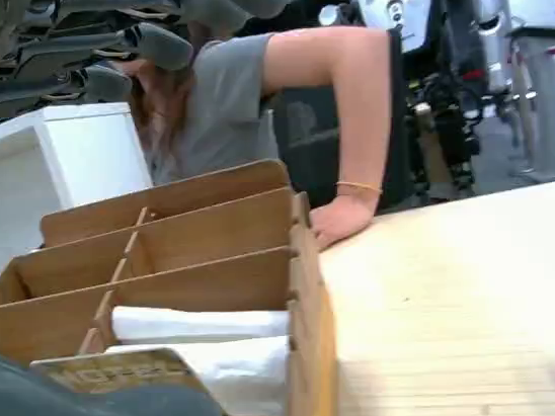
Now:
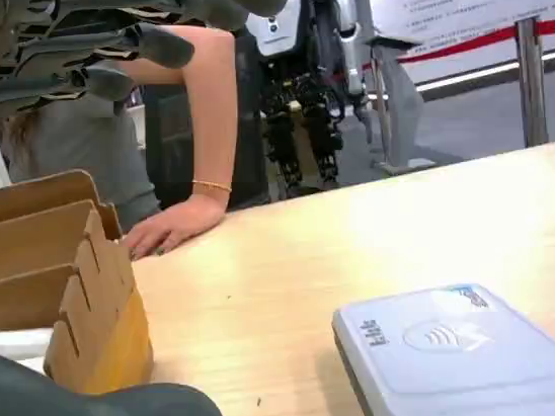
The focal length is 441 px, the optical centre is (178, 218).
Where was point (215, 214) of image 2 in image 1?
[363, 216]
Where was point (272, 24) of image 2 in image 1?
[398, 22]
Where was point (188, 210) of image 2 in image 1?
[335, 211]
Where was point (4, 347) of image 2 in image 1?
[225, 326]
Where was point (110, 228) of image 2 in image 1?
[301, 217]
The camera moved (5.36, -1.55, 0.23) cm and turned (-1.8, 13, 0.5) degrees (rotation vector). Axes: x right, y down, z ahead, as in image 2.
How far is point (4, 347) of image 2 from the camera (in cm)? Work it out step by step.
Same point in image 1: (225, 326)
Lens distortion: small
Corrected for the turn = (225, 326) rotated by (1.8, -13, -0.5) degrees = (125, 312)
Disparity in x = 125 - 4 = 121 px
Pixels from centre = 125 - 178 = -53 px
Depth = (focal length · move right - pixels from centre · move ahead) / disparity = (441 · 5.36 - (-53) · 0.23) / 121 = (2363.76 - (-12.19)) / 121 = 2375.95 / 121 = 19.6 cm
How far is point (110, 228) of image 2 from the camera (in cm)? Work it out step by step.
Same point in image 1: (301, 217)
Lens distortion: small
Corrected for the turn = (301, 217) rotated by (1.8, -13, -0.5) degrees = (198, 203)
Disparity in x = 198 - 110 = 88 px
Pixels from centre = 198 - 178 = 20 px
Depth = (focal length · move right - pixels from centre · move ahead) / disparity = (441 · 5.36 - 20 · 0.23) / 88 = (2363.76 - 4.6) / 88 = 2359.16 / 88 = 26.8 cm
